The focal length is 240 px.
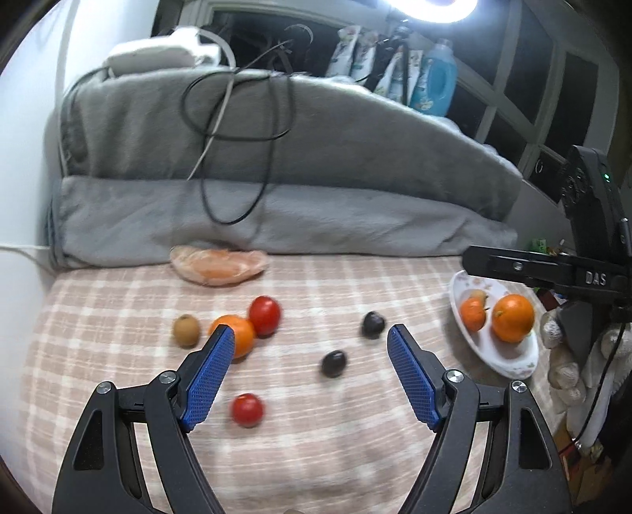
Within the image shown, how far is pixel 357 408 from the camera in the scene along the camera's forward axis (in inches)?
6.74

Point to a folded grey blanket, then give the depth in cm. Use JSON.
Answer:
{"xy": [276, 189], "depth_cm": 26.7}

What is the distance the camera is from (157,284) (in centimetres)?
21.3

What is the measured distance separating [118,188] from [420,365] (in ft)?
1.048

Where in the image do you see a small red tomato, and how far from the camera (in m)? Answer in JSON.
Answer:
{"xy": [247, 410], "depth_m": 0.139}

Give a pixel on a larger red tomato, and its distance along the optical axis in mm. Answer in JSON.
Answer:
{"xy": [264, 316], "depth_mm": 196}

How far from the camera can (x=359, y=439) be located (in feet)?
0.493

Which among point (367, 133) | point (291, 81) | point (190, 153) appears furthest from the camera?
point (367, 133)

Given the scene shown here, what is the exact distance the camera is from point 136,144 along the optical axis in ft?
0.653

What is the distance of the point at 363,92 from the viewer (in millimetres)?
237

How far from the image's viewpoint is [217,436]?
0.430 ft

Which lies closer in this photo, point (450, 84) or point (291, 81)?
point (291, 81)

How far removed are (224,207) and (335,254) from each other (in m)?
0.149

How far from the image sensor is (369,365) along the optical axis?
0.205 metres

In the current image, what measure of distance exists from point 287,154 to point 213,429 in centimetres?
28.2

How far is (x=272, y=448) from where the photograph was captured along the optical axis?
0.441 feet

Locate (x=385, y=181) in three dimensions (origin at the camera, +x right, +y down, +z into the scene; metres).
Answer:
(0.105, -0.115, 0.320)

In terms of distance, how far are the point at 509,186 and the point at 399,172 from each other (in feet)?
0.995

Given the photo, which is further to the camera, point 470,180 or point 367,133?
point 470,180

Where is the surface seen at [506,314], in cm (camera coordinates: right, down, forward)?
(24.3, 6.4, 22.7)

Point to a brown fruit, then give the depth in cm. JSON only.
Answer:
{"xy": [185, 330], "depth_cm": 17.0}
